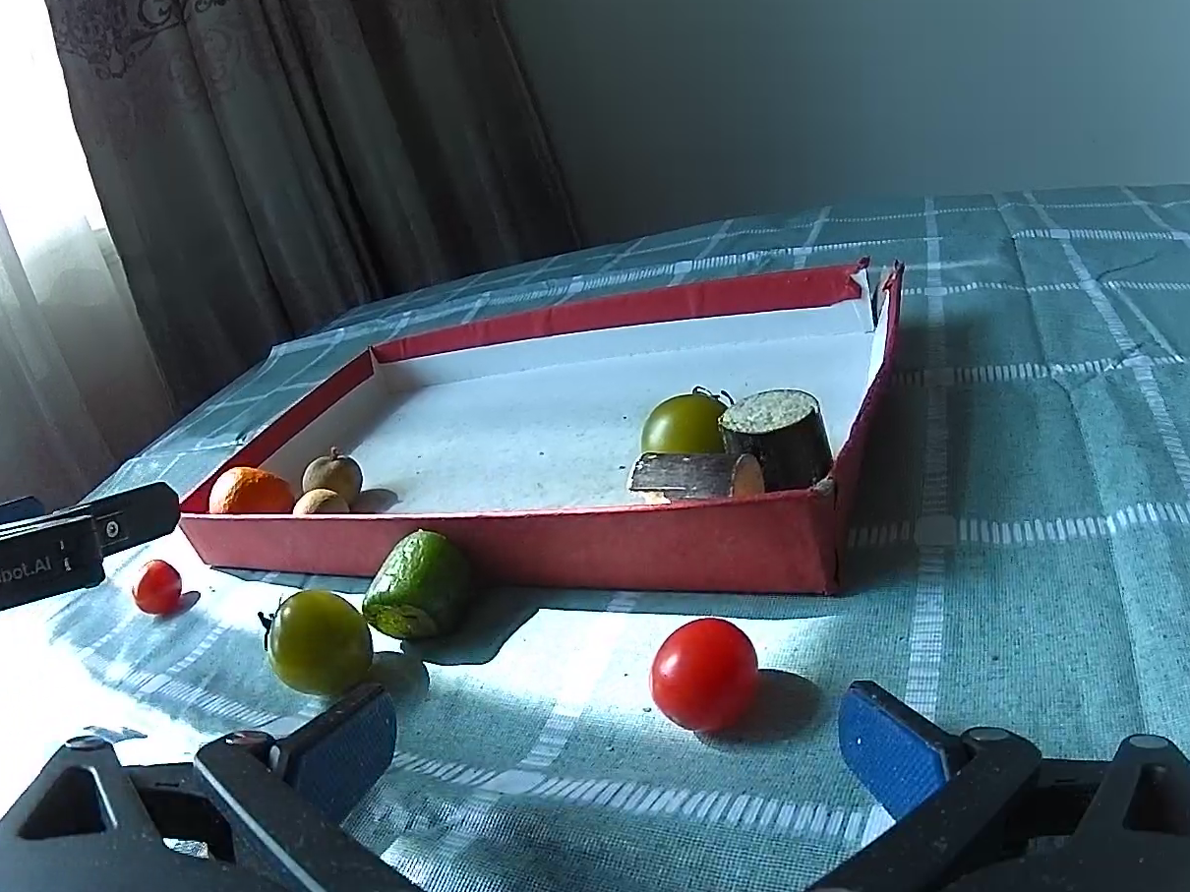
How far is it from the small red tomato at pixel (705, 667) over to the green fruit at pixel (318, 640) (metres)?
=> Best guess: 0.122 m.
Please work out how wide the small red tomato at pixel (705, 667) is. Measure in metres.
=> Probably around 0.025 m.
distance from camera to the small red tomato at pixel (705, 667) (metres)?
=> I'd estimate 0.164 m.
